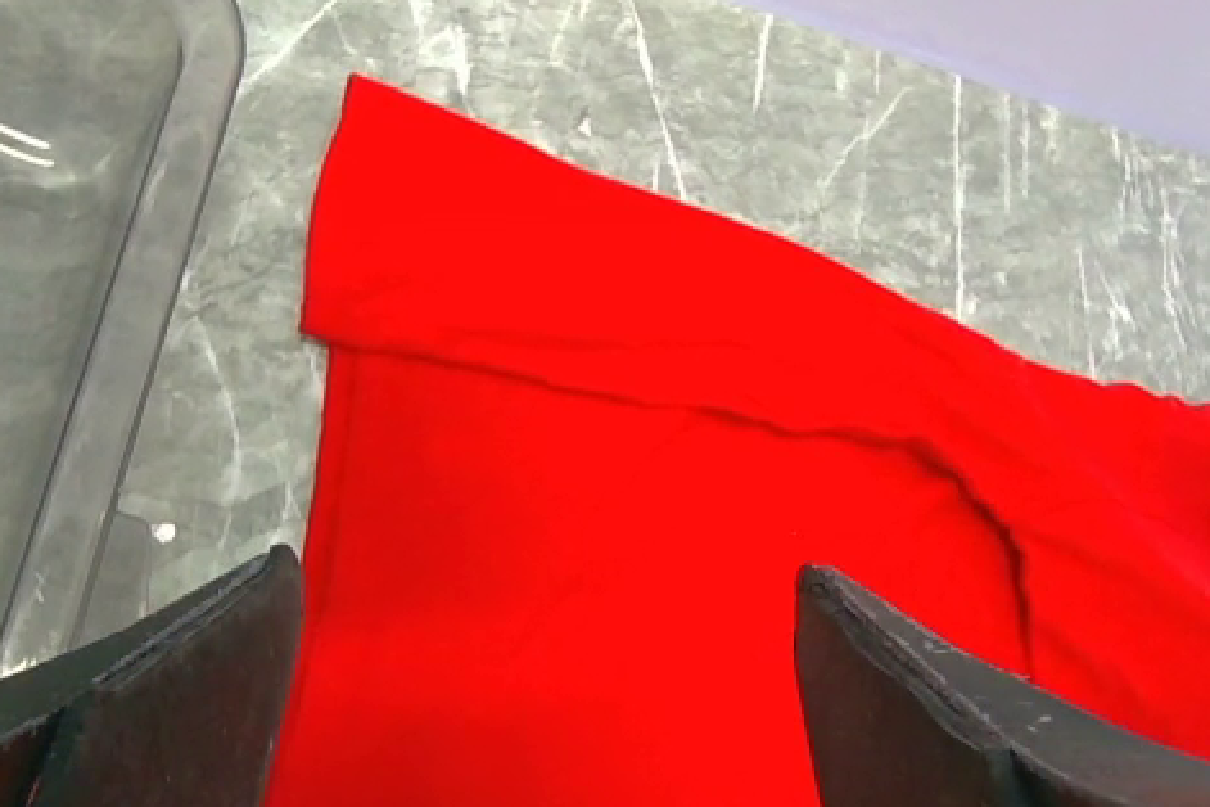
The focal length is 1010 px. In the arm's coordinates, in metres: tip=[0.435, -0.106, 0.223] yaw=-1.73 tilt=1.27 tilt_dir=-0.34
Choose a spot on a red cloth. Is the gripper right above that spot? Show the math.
Red cloth: at (615, 404)
Where the gripper would land: (241, 706)
Offset right in the image ≈ 0.133 m
Offset up in the image ≈ 0.129 m
Image right, in the arm's axes = (cos(yaw), sin(yaw)) = (cos(-1.73), sin(-1.73)) = (-0.159, -0.987)
Image up, in the arm's axes = (-sin(yaw), cos(yaw)) = (0.987, -0.159)
Move = offset right × image right + offset up × image up = 0.133 × (-0.159, -0.987) + 0.129 × (0.987, -0.159) = (0.106, -0.152) m
New position = tip + move = (0.435, -0.106) + (0.106, -0.152) = (0.541, -0.258) m
Length of the move = √(0.106² + (-0.152)²) = 0.185 m
Lined up (within 0.02 m)? 0.185 ≥ 0.02, so no
